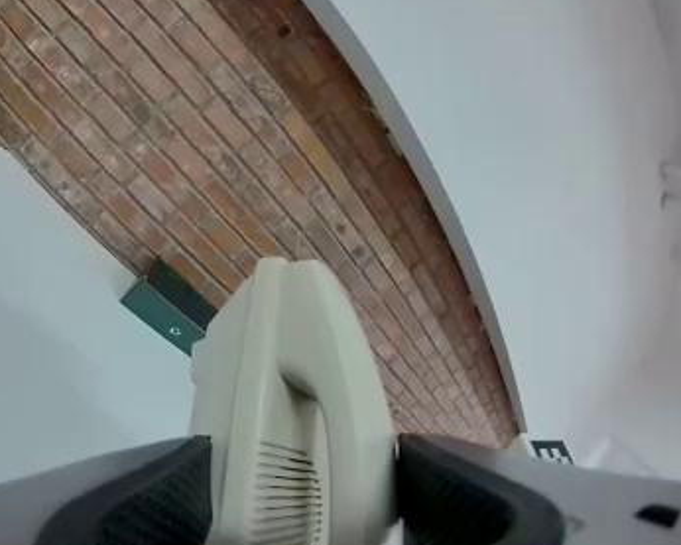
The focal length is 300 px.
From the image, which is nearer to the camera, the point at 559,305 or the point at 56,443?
the point at 56,443

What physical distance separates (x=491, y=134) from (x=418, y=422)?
1149 mm

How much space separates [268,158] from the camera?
2.133 ft

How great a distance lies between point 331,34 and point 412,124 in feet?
0.85

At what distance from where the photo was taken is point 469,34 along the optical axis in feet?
1.82

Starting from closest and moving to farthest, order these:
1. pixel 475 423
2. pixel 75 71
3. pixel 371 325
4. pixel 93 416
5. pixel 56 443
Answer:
1. pixel 56 443
2. pixel 93 416
3. pixel 75 71
4. pixel 371 325
5. pixel 475 423

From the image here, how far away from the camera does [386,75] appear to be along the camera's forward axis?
1.780 ft

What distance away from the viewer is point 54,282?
0.37m

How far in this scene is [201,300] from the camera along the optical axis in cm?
67.3

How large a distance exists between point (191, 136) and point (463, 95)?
1.987 feet

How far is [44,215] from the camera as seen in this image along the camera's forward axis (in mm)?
427

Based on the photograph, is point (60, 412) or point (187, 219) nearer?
point (60, 412)

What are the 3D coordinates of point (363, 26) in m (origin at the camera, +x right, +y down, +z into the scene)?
(0.054, -0.476, 0.492)

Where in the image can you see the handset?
(284,477)

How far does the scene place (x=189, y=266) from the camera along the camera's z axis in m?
0.66

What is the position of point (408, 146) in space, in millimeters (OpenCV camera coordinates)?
(162, -295, 673)

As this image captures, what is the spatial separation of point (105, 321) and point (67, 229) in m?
0.25

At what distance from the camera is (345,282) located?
837mm
